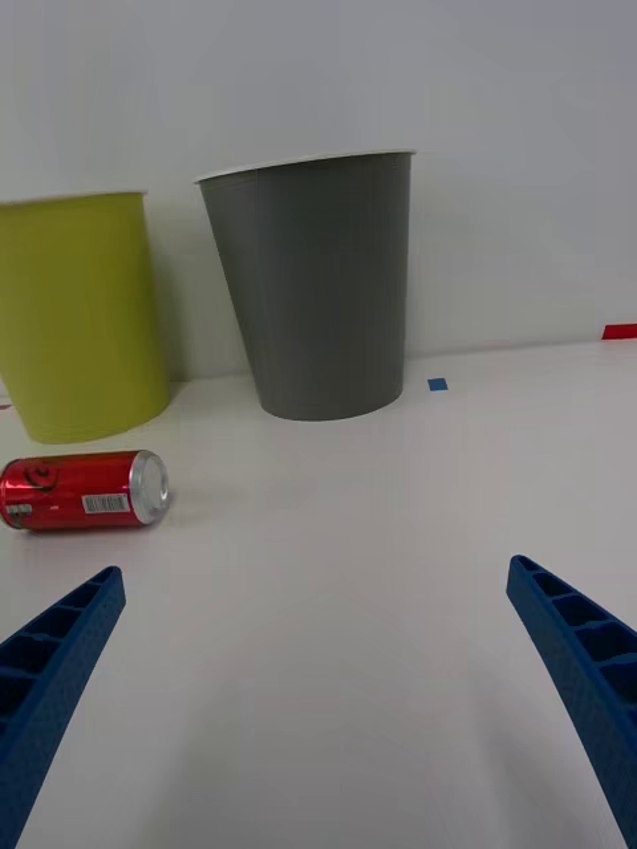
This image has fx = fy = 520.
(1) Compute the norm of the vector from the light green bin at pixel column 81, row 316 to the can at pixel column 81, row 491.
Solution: 8.3 inches.
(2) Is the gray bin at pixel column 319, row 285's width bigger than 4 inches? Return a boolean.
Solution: True
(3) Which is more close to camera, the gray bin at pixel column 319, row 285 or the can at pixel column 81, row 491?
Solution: The can.
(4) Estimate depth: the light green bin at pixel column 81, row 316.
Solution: 19.0 inches.
